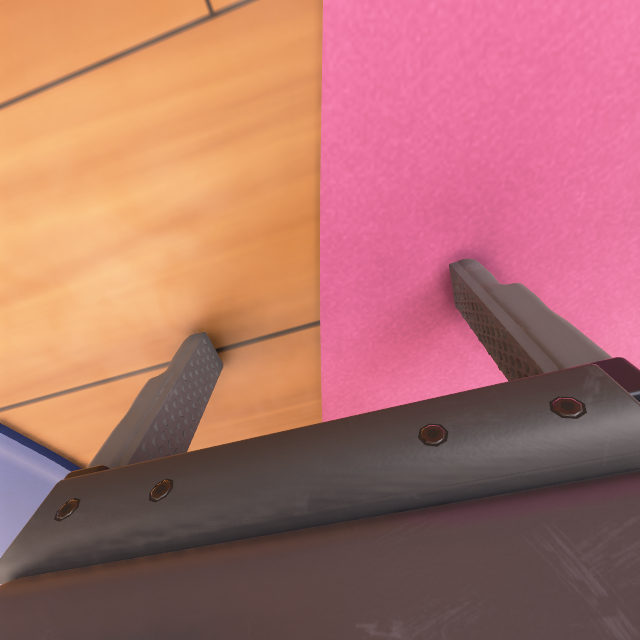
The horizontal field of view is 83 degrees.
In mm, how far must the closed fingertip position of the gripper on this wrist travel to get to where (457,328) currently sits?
58

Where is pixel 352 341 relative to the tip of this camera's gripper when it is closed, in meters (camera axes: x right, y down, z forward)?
(0.012, 0.010, 0.005)

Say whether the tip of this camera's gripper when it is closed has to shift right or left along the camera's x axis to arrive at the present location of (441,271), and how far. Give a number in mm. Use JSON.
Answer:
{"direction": "right", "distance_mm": 46}

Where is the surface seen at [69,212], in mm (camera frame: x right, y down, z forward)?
(-95, -41, 136)

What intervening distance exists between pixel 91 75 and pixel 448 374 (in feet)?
0.587

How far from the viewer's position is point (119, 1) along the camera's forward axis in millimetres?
106

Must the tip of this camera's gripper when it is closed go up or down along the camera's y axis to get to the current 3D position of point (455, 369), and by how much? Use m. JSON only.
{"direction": "down", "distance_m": 0.024}

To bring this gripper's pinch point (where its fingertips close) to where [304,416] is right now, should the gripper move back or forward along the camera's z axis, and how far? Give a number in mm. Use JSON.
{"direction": "forward", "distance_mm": 28}

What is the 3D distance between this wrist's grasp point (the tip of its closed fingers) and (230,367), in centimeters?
5.3

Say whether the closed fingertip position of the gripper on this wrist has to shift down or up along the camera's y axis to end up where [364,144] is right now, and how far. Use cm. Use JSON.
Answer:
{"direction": "up", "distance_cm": 6.0}

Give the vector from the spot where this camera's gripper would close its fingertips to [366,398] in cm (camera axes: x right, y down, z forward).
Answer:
(2.0, 4.0, 2.1)

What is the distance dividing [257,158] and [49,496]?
113 millimetres

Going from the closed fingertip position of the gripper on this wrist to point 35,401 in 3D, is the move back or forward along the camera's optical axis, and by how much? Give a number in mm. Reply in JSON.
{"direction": "forward", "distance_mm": 25}

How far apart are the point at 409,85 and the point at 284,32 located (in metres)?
0.042

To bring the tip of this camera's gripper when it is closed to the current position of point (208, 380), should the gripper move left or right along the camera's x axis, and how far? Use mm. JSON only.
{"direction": "left", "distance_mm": 50}

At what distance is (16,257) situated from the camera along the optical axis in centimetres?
14.5

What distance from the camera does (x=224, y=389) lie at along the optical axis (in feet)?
0.578

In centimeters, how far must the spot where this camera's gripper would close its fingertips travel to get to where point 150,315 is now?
7.7

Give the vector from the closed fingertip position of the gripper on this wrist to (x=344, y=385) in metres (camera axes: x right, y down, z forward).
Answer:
(0.009, 0.032, 0.017)

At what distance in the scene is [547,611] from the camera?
0.036 m
